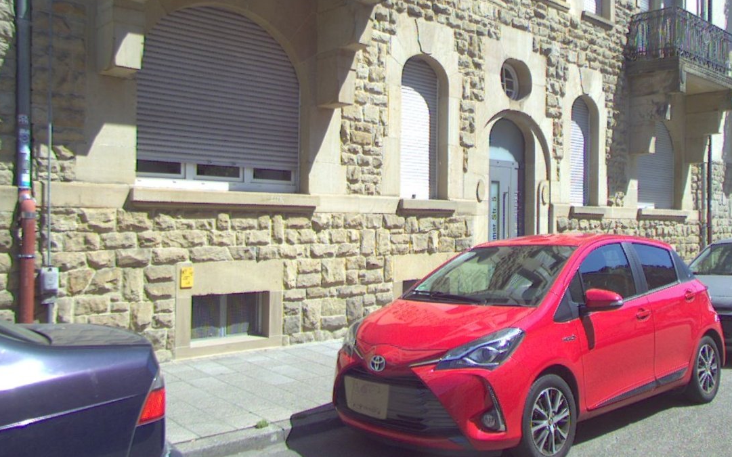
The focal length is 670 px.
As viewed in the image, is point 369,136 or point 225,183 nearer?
point 225,183

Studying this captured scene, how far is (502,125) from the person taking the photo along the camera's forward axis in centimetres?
1133

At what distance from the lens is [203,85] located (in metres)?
7.53

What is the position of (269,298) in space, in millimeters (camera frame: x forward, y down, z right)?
(7883, 787, -1133)

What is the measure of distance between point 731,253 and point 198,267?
8052 mm

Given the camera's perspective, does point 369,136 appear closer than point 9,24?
No

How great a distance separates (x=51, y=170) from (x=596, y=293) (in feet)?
16.0

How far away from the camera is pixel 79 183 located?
6.39m

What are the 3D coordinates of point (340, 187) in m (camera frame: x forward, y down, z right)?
(8.60, -0.50, -0.33)

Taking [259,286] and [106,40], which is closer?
[106,40]

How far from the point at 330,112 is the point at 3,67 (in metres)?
3.75

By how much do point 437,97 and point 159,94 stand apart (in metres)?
4.41

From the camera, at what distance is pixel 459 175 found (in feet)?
33.4

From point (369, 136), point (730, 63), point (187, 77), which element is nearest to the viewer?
point (187, 77)

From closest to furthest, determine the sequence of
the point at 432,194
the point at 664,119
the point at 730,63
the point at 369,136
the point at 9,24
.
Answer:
the point at 9,24 → the point at 369,136 → the point at 432,194 → the point at 664,119 → the point at 730,63

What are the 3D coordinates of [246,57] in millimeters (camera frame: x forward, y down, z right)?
(7881, -1942, -1413)

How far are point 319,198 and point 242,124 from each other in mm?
1262

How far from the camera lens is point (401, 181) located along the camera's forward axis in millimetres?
9322

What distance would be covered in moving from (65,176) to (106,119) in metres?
0.67

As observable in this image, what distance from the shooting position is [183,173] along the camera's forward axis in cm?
740

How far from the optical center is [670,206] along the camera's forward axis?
47.9 feet

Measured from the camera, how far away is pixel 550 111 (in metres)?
11.7

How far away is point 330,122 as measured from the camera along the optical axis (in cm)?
843
